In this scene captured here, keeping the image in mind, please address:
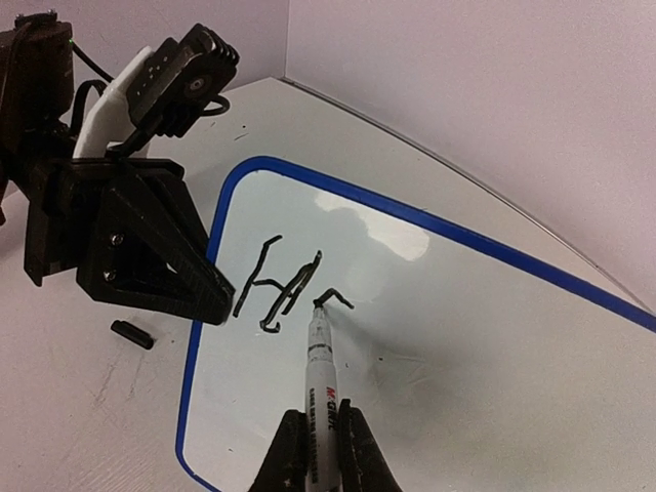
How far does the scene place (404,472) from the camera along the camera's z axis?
5.65 inches

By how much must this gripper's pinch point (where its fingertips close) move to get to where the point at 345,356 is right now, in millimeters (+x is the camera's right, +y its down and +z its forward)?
(8, -4, 52)

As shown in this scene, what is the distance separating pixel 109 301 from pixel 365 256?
131mm

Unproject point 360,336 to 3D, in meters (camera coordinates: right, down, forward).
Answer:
(0.016, 0.037, 0.142)

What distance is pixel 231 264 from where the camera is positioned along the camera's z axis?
15.7cm

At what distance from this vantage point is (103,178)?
0.141 meters

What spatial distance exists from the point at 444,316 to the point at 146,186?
146 mm

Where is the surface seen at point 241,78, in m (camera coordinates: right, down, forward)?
(-0.155, -0.326, 0.623)

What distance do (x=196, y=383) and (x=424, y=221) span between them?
0.481ft

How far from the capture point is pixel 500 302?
4.75 inches

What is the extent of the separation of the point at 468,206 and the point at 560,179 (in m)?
0.148

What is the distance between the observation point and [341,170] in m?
0.464

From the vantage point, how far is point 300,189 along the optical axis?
14.1 centimetres

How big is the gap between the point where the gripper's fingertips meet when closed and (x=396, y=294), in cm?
5.9

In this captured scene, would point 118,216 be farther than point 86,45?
No

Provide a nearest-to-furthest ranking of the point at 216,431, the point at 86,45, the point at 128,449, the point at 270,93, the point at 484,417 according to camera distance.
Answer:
the point at 484,417 < the point at 216,431 < the point at 128,449 < the point at 86,45 < the point at 270,93

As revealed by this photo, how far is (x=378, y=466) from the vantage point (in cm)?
6.2

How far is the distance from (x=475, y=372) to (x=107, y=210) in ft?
0.578

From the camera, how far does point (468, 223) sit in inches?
16.56

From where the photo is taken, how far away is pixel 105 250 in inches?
5.92

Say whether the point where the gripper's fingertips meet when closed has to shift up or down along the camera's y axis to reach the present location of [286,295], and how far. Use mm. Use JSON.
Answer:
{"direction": "up", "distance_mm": 30}

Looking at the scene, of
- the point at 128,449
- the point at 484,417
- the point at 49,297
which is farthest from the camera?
the point at 49,297

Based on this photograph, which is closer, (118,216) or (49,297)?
(118,216)

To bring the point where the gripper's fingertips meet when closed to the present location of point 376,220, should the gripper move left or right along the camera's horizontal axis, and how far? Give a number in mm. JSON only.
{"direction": "right", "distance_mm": 19}

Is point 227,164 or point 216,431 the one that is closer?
point 216,431

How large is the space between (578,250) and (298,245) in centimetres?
49.9

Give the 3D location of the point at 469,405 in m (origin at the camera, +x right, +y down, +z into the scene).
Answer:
(0.063, 0.067, 0.130)
